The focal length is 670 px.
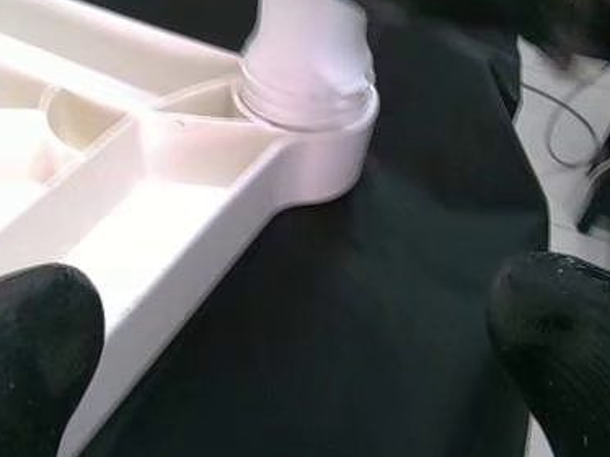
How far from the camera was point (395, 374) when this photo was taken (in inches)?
8.04

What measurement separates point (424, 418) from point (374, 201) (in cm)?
9.1

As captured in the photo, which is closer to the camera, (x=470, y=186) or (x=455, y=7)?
(x=455, y=7)

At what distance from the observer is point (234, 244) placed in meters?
0.23

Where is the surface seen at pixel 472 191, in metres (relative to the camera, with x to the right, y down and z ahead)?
(0.065, -0.014, 0.267)

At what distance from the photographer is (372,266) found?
0.23 meters

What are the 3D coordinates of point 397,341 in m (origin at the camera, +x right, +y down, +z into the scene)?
(0.029, 0.036, 0.213)

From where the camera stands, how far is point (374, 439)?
188 mm

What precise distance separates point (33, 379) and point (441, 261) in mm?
185

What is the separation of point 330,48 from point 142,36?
81 millimetres

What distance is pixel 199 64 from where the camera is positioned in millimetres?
254

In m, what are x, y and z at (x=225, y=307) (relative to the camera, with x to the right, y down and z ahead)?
(-0.026, 0.026, 0.218)

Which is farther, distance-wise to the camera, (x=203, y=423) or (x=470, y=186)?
(x=470, y=186)

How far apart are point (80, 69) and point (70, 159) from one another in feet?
0.17

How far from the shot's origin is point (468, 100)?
31.0cm

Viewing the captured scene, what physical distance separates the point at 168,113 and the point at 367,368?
4.40 inches

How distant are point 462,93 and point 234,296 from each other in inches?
6.13

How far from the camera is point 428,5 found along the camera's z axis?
160mm

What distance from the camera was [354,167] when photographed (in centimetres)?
25.3

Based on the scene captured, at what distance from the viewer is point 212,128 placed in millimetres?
233

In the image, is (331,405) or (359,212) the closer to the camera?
(331,405)
